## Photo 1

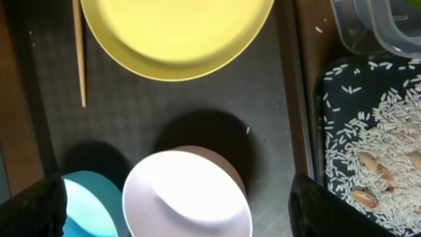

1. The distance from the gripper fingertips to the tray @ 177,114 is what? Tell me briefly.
I'd put it at 8.1 inches.
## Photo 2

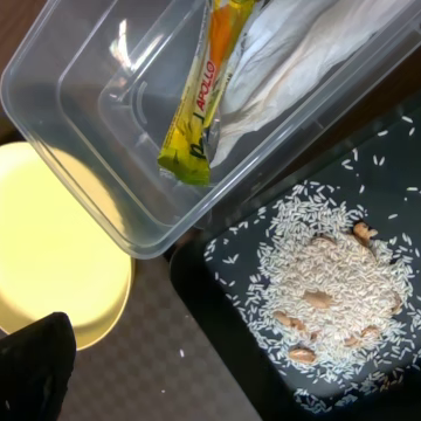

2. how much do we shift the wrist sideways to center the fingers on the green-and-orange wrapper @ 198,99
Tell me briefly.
1.5 inches left.
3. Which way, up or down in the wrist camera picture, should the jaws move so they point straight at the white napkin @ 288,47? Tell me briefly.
In the picture, up.
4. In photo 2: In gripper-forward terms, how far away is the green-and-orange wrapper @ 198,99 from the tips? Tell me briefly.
Approximately 6.9 inches.
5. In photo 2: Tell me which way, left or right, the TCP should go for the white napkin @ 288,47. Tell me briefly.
It's right for the white napkin @ 288,47.
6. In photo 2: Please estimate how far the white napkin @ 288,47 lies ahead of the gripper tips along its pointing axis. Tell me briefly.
About 7.5 inches.
